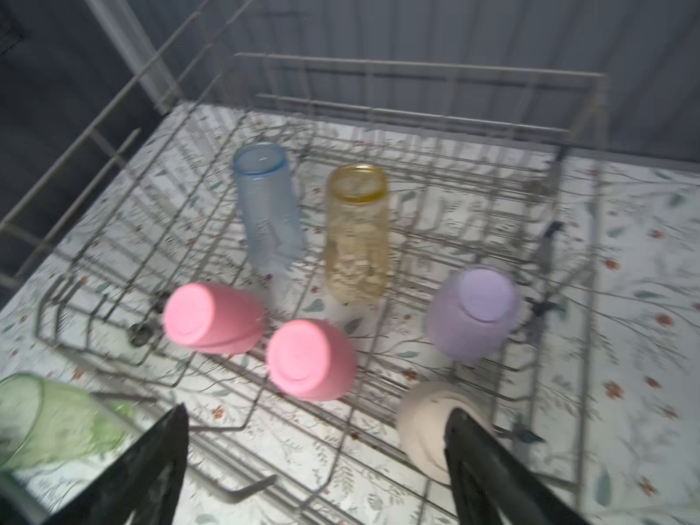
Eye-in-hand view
Input: point 209,119 or point 23,396 nearer to camera
A. point 209,119
B. point 23,396
Output: B. point 23,396
Input: Relative to the camera, is point 270,26 farther off than point 454,291?
A. No
B. Yes
Output: B. Yes
Input: What's the range from the camera to point 644,21?
A. 113 centimeters
B. 22 centimeters
C. 66 centimeters
D. 38 centimeters
Output: D. 38 centimeters
Input: Which is the far one, point 216,373 or point 401,58?
A. point 216,373
B. point 401,58
Output: B. point 401,58
Input: I want to know how far point 270,26 is from point 401,58.
A. 12 centimeters
B. 25 centimeters
Output: B. 25 centimeters
